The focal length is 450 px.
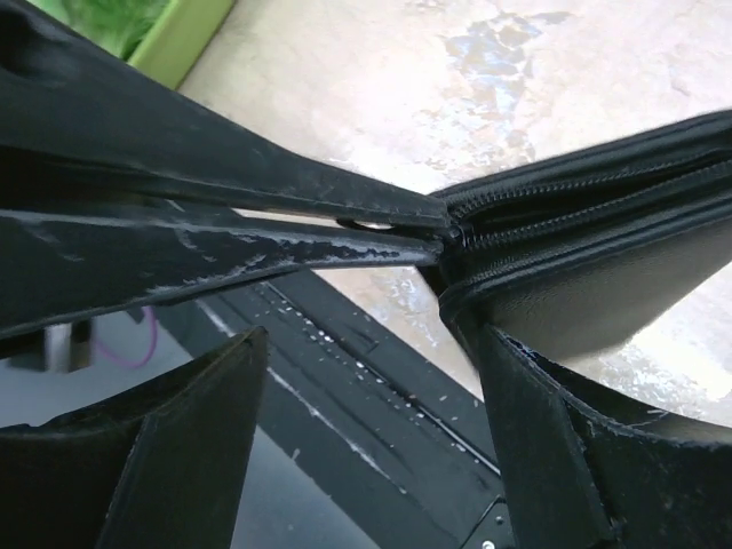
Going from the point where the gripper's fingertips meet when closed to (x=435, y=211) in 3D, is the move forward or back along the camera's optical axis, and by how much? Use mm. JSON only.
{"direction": "back", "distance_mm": 52}

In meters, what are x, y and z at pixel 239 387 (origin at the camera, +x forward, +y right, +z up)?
(0.118, -0.036, -0.028)

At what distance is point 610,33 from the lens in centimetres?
40.1

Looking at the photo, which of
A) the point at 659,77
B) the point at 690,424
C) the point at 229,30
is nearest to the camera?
the point at 690,424

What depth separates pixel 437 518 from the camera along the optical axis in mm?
374

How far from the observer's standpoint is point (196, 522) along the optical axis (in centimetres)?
9.1

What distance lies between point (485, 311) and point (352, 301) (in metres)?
0.32

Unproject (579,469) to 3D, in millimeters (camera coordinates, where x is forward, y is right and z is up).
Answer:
(75, 34, -32)

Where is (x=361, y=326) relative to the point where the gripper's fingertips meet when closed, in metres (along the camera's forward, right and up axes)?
(0.281, -0.011, -0.025)

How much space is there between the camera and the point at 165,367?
482mm

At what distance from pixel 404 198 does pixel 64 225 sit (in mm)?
59

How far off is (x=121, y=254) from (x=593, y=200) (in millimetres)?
103

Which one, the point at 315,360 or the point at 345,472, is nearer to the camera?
the point at 345,472

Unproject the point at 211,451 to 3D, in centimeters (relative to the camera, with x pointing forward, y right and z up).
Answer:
(9.9, -3.6, -3.8)

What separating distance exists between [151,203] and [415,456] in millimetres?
367

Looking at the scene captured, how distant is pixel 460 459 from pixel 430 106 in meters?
0.33

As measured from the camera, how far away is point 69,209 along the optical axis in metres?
0.06

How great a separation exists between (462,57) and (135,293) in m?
0.45

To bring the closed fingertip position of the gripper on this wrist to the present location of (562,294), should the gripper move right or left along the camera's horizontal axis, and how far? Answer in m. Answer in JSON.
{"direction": "right", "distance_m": 0.053}

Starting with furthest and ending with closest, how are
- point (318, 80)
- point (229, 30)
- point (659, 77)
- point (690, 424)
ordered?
point (229, 30)
point (318, 80)
point (659, 77)
point (690, 424)

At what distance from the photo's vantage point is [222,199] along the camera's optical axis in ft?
0.24

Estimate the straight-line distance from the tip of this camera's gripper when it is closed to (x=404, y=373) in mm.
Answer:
273

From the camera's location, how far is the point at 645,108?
0.38m

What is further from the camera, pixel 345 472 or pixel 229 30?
pixel 229 30

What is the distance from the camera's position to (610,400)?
0.08m

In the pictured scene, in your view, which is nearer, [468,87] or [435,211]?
[435,211]

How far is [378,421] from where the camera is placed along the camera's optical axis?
0.41 metres
